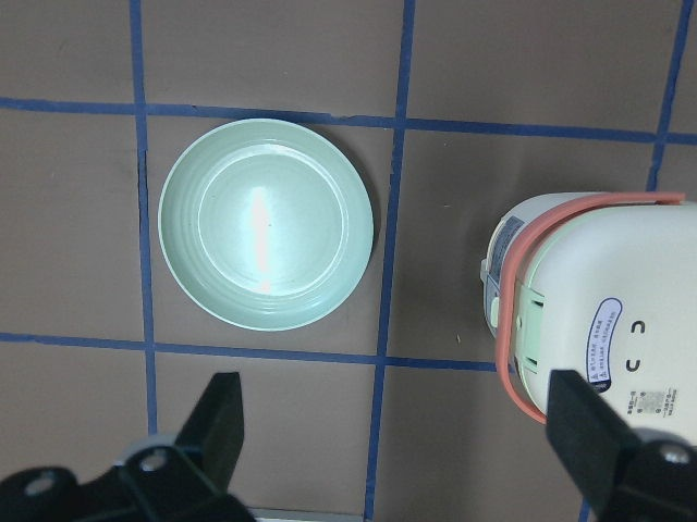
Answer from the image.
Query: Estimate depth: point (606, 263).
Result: 0.306 m
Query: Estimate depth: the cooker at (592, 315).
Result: 0.311 m
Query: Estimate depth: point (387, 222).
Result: 0.494 m
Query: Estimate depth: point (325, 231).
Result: 0.492 m
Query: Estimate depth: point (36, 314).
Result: 0.517 m
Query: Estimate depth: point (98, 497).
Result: 0.100 m
